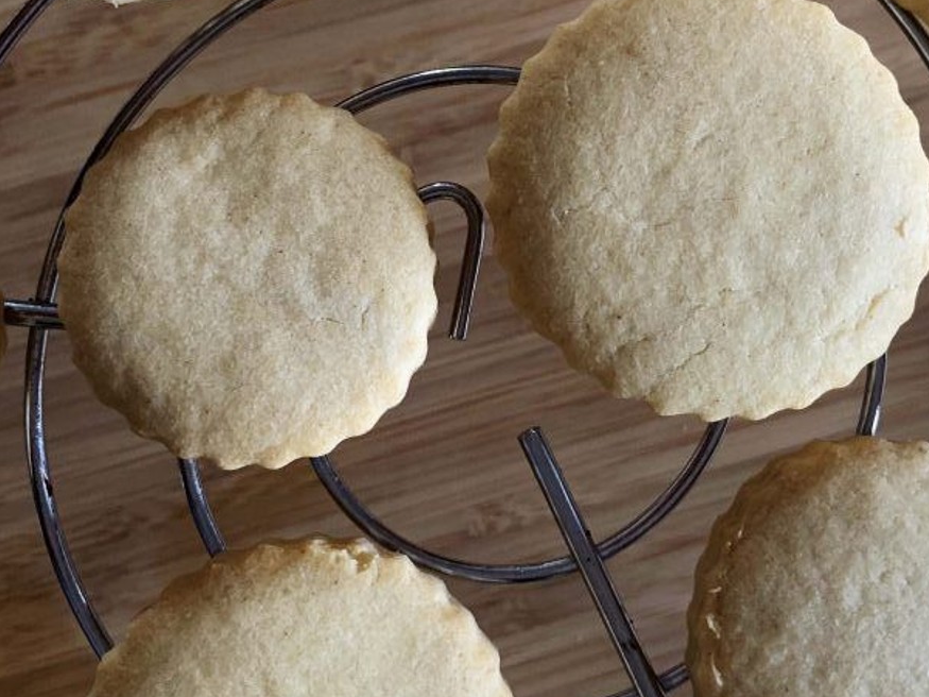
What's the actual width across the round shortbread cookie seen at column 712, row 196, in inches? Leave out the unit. 2.6
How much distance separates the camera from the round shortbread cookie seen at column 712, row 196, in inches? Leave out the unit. 12.3
